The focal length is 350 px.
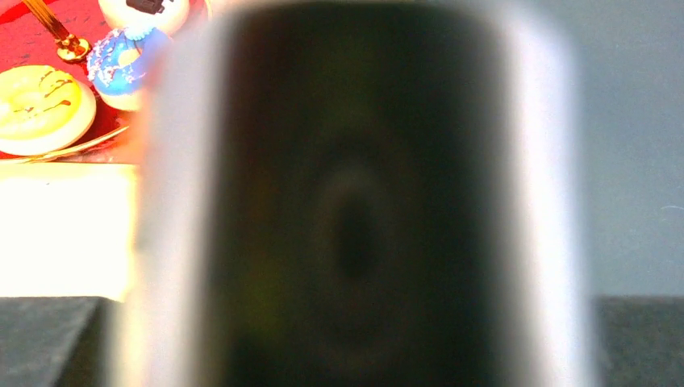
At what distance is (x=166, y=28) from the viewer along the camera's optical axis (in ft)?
0.873

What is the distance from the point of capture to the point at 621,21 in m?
0.282

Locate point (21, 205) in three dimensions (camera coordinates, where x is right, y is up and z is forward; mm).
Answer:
(-226, -5, 239)

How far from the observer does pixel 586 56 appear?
0.875 feet

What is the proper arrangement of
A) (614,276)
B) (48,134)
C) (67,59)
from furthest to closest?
(67,59) → (48,134) → (614,276)

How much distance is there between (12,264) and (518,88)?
363 millimetres

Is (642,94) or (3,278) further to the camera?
(642,94)

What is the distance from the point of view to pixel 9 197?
0.788 feet

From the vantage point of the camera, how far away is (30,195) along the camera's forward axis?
242mm

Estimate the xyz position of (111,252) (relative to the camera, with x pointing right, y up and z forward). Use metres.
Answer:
(-0.158, -0.036, 0.231)

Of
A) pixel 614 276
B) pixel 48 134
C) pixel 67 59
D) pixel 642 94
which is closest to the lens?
pixel 614 276

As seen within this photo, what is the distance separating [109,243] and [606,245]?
32.0 cm

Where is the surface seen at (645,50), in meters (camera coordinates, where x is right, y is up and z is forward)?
(0.233, 0.117, 0.272)

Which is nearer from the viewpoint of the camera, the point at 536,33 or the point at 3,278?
the point at 3,278

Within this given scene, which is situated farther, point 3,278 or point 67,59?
point 67,59

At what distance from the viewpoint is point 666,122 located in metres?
0.249

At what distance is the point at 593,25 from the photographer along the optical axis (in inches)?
10.98

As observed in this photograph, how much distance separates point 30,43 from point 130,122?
0.134 meters

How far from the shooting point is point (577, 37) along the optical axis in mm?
273

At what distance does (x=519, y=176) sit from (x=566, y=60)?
0.372ft

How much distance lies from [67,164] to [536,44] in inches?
14.13

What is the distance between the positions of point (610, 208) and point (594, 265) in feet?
0.137

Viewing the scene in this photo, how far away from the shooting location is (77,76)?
27.8 cm
